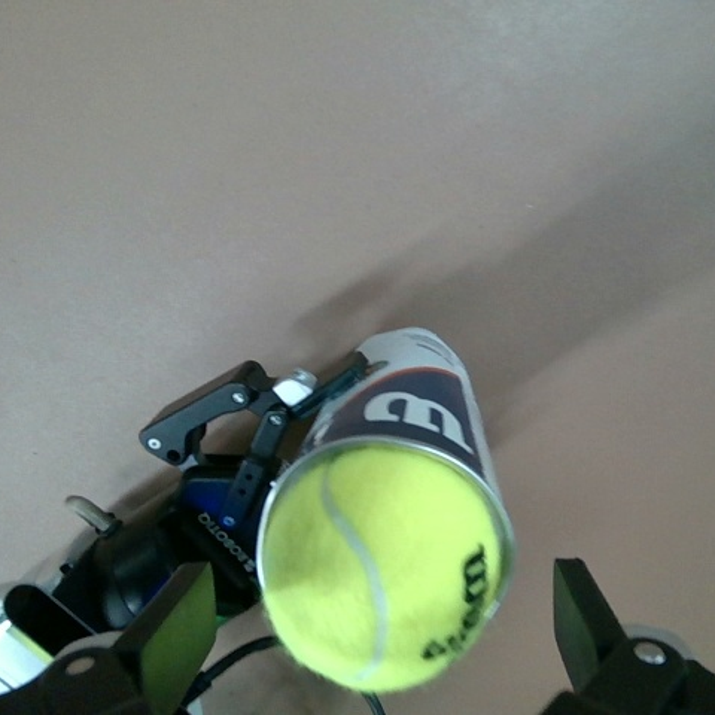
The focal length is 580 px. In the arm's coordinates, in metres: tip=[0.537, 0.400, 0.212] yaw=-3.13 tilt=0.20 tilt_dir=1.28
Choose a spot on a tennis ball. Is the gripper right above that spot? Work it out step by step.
Tennis ball: pixel (380, 547)
Going straight down, the gripper lands at: (384, 569)
Gap right in the picture ≈ 0.000 m
Gap up in the picture ≈ 0.010 m
Picture right, in the arm's axes = (cos(yaw), sin(yaw)) = (cos(-3.13), sin(-3.13)) = (-1.000, -0.012)
Picture up, in the arm's axes = (-sin(yaw), cos(yaw)) = (0.012, -1.000)
Move = gap right × picture right + gap up × picture up = 0.000 × (-1.000, -0.012) + 0.010 × (0.012, -1.000) = (0.000, -0.010) m
Target = tip + move = (0.537, 0.400) + (0.000, -0.010) = (0.537, 0.390) m
Distance to move = √(0.000² + (-0.010)²) = 0.010 m
Lined up (within 0.02 m)? 0.010 < 0.02, so yes
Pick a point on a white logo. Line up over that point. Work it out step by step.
White logo: pixel (416, 410)
Going straight down, the gripper lands at: (384, 569)
Gap right in the picture ≈ 0.007 m
Gap up in the picture ≈ 0.032 m
Picture right, in the arm's axes = (cos(yaw), sin(yaw)) = (cos(-3.13), sin(-3.13)) = (-1.000, -0.012)
Picture up, in the arm's axes = (-sin(yaw), cos(yaw)) = (0.012, -1.000)
Move = gap right × picture right + gap up × picture up = 0.007 × (-1.000, -0.012) + 0.032 × (0.012, -1.000) = (-0.007, -0.032) m
Target = tip + move = (0.537, 0.400) + (-0.007, -0.032) = (0.530, 0.368) m
Distance to move = √((-0.007)² + (-0.032)²) = 0.033 m
Already lined up (within 0.02 m)? 0.033 ≥ 0.02, so no
